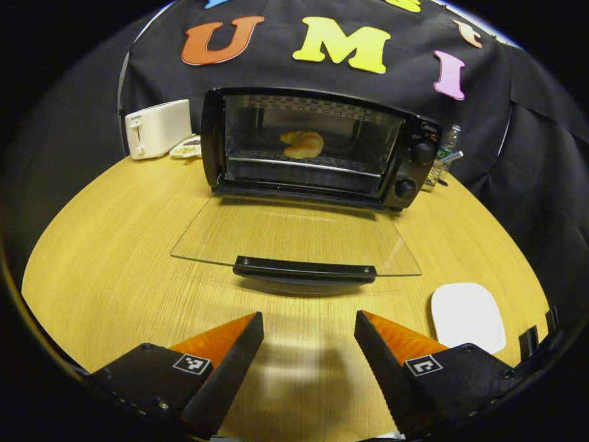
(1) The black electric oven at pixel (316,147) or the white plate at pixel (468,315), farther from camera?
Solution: the black electric oven
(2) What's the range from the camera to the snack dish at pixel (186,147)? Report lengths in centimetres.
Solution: 44.3 cm
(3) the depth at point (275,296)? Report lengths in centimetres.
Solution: 18.8 cm
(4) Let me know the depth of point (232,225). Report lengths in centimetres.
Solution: 26.6 cm
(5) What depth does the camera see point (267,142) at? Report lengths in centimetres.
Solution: 33.1 cm
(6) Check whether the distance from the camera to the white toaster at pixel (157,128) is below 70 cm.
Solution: yes
